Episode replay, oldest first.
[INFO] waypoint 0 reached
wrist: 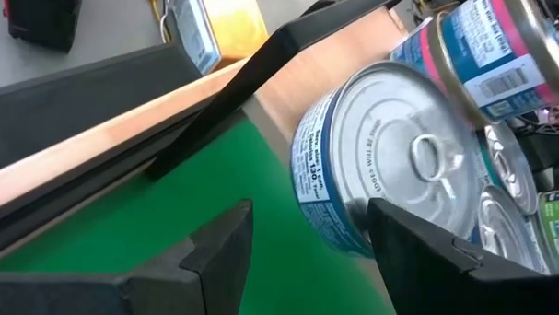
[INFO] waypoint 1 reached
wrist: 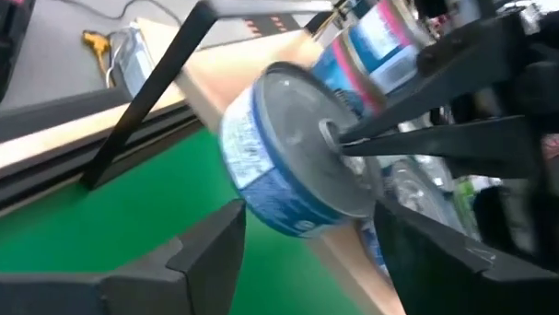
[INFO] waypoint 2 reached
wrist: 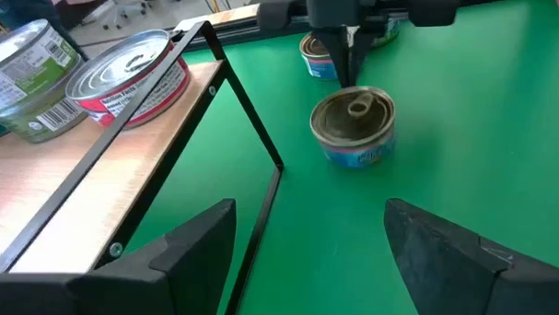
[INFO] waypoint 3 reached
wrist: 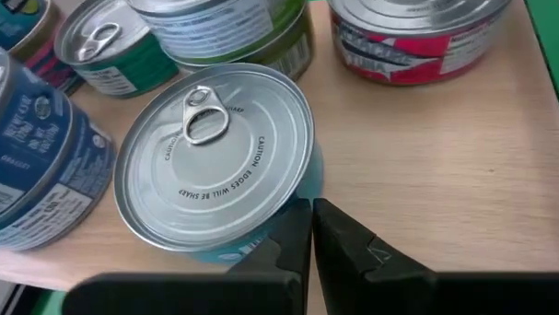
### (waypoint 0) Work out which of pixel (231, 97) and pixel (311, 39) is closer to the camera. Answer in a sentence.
The closer one is pixel (311, 39).

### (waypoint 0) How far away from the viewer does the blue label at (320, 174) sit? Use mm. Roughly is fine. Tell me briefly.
Around 106mm.

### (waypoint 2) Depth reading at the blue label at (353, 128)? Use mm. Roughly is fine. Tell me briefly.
Around 308mm.

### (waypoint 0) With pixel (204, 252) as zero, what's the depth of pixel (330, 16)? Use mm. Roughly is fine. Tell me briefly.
Close to 60mm.

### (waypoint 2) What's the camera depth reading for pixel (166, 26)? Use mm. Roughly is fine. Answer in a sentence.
That's 3316mm.

